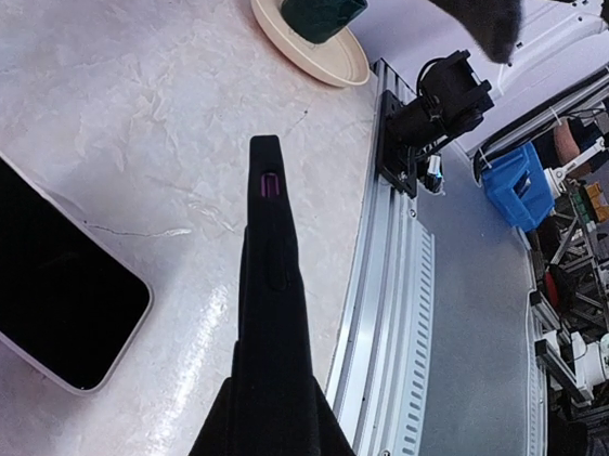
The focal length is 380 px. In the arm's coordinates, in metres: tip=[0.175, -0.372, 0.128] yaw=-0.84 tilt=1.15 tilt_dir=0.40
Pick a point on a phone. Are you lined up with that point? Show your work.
Phone: at (13, 255)
Spot straight below the gripper: (135, 401)
Error right in the picture: about -0.078 m
Error up in the picture: about 0.059 m
Picture right, in the arm's axes = (cos(yaw), sin(yaw)) = (cos(-0.84), sin(-0.84)) = (0.667, -0.745)
Picture up, in the arm's axes = (-sin(yaw), cos(yaw)) = (0.745, 0.667)
Move = error right * picture right + error up * picture up = -0.078 * (0.667, -0.745) + 0.059 * (0.745, 0.667) = (-0.008, 0.097) m
Goal = tip + move = (0.175, -0.372) + (-0.008, 0.097) = (0.167, -0.275) m
Length of the move = sqrt((-0.008)^2 + 0.097^2) = 0.097 m
Lined up (within 0.02 m)? 0.097 >= 0.02, so no
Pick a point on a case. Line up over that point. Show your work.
Case: at (35, 265)
Spot straight below the gripper: (135, 401)
Error right in the picture: about -0.065 m
Error up in the picture: about 0.057 m
Picture right, in the arm's axes = (cos(yaw), sin(yaw)) = (cos(-0.84), sin(-0.84)) = (0.667, -0.745)
Picture up, in the arm's axes = (-sin(yaw), cos(yaw)) = (0.745, 0.667)
Move = error right * picture right + error up * picture up = -0.065 * (0.667, -0.745) + 0.057 * (0.745, 0.667) = (-0.001, 0.086) m
Goal = tip + move = (0.175, -0.372) + (-0.001, 0.086) = (0.174, -0.286) m
Length of the move = sqrt((-0.001)^2 + 0.086^2) = 0.086 m
Lined up before the move (within 0.02 m)? 0.086 >= 0.02, so no
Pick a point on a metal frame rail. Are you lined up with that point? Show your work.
Metal frame rail: at (392, 298)
Spot straight below the gripper: (135, 401)
Error right in the picture: about 0.235 m
Error up in the picture: about 0.101 m
Picture right, in the arm's axes = (cos(yaw), sin(yaw)) = (cos(-0.84), sin(-0.84)) = (0.667, -0.745)
Picture up, in the arm's axes = (-sin(yaw), cos(yaw)) = (0.745, 0.667)
Move = error right * picture right + error up * picture up = 0.235 * (0.667, -0.745) + 0.101 * (0.745, 0.667) = (0.232, -0.108) m
Goal = tip + move = (0.175, -0.372) + (0.232, -0.108) = (0.407, -0.480) m
Length of the move = sqrt(0.232^2 + (-0.108)^2) = 0.256 m
Lined up (within 0.02 m)? 0.256 >= 0.02, so no
